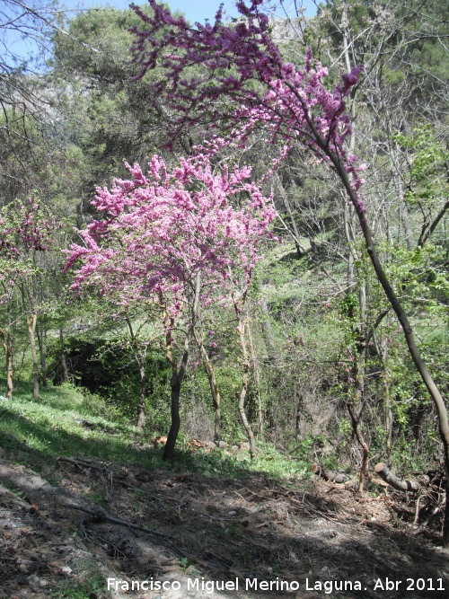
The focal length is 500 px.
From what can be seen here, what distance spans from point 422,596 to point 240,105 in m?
4.47

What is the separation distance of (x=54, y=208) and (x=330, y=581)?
16.2ft

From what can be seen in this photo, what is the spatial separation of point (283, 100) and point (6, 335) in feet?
32.7

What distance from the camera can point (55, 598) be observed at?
2.70 meters

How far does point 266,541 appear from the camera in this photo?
4.49 meters

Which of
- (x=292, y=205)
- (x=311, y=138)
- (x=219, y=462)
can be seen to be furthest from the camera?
(x=292, y=205)

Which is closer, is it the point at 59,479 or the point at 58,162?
the point at 59,479

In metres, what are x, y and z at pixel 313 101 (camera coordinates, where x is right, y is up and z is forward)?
(0.73, 1.62, 4.05)

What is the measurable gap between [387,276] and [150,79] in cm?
1081

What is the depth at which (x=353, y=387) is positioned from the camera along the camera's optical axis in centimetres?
632

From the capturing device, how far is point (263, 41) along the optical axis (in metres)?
3.54

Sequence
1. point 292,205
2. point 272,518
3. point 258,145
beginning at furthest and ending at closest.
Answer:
point 292,205, point 258,145, point 272,518

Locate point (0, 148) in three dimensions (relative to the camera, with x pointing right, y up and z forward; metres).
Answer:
(-2.45, 1.65, 5.44)

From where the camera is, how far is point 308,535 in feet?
15.9

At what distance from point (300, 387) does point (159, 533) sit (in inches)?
256

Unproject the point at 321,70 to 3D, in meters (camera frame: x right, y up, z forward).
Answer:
(0.91, 2.13, 4.63)

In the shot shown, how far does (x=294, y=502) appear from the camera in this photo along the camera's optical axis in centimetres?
566

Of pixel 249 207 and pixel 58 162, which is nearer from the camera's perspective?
pixel 58 162

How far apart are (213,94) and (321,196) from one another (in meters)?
10.5

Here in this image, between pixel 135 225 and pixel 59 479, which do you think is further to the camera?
pixel 135 225

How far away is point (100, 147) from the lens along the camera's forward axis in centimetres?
1598

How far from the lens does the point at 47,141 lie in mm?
5312

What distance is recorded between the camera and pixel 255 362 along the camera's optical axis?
959cm
